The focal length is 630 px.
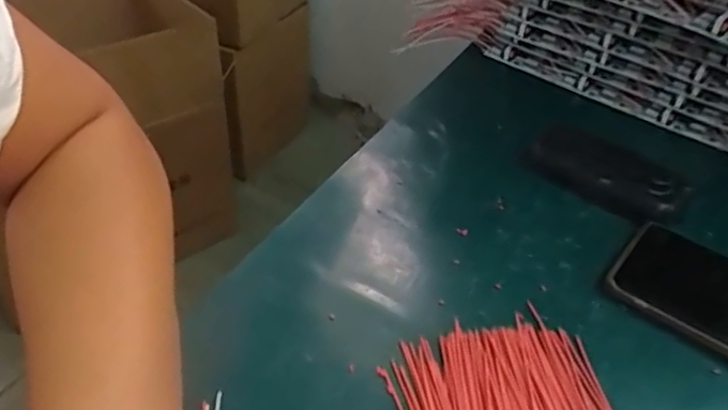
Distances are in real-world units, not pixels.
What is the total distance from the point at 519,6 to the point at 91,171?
15.27 inches

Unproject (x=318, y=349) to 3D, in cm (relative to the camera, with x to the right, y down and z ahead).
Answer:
(-2.3, 7.4, 32.3)

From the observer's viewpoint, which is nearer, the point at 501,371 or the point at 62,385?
the point at 62,385

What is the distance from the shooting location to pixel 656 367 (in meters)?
0.334

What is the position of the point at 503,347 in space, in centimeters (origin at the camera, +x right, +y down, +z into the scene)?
(7.2, 7.3, 32.4)

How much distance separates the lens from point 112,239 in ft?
0.990

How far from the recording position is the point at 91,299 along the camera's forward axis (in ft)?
0.919

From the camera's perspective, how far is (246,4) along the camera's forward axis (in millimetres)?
1317

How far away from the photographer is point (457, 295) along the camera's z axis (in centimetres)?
36.0

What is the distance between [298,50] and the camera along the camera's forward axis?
1.432 meters

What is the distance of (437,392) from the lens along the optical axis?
308mm

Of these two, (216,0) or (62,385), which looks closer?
(62,385)

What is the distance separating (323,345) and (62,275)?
0.129 m

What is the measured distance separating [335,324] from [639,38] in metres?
0.334

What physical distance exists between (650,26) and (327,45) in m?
1.324

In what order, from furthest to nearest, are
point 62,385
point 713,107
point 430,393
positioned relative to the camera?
point 713,107 > point 430,393 > point 62,385

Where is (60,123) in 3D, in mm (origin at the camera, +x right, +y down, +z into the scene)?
(-150, -40, 312)

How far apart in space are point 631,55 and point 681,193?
5.57 inches

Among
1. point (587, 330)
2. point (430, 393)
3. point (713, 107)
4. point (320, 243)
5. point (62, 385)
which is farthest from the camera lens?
point (713, 107)

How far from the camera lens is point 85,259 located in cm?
29.4

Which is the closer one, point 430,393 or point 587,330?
point 430,393

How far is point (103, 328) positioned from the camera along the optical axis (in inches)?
10.64
